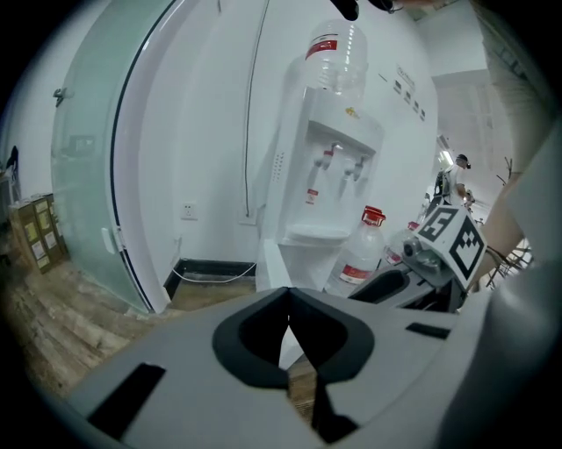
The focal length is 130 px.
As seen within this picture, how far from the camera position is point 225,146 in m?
0.481

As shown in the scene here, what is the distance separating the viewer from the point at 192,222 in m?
0.577

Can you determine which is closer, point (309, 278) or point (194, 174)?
point (194, 174)

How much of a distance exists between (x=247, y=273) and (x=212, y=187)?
0.501 meters

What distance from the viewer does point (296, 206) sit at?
1.291 feet

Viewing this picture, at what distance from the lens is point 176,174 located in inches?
18.72

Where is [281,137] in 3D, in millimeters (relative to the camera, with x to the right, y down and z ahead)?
(-3, -229, 311)

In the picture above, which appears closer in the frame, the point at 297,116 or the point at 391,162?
the point at 297,116

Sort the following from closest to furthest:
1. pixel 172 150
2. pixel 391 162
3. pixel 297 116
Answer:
1. pixel 297 116
2. pixel 172 150
3. pixel 391 162

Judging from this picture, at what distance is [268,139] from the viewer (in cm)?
50.6

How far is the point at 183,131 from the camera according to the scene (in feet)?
1.349

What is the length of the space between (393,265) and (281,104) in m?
0.677

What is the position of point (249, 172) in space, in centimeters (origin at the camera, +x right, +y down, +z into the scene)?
(-14.3, -22.7, 54.5)

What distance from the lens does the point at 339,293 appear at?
0.694m

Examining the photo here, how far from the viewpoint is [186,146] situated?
0.442 m

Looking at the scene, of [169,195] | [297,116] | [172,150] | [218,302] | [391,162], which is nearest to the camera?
[297,116]

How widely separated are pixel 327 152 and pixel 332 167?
78 millimetres

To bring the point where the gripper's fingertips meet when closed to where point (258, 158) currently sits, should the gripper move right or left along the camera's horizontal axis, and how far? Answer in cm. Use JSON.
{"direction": "left", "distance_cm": 11.1}

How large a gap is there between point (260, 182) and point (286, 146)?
0.276 m

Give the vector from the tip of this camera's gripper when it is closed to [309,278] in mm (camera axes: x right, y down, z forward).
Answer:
(135, 236, 559)

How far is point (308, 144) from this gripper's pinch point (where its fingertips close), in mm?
351

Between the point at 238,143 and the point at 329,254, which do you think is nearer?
the point at 238,143

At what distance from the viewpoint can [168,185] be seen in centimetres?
44.6

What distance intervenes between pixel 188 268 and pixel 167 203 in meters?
0.401

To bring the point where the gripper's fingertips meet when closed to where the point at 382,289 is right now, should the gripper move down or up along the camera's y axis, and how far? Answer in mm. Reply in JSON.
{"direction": "down", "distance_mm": 52}

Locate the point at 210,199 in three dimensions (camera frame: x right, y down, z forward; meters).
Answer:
(-0.330, -0.114, 0.556)

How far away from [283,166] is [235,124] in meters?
0.348
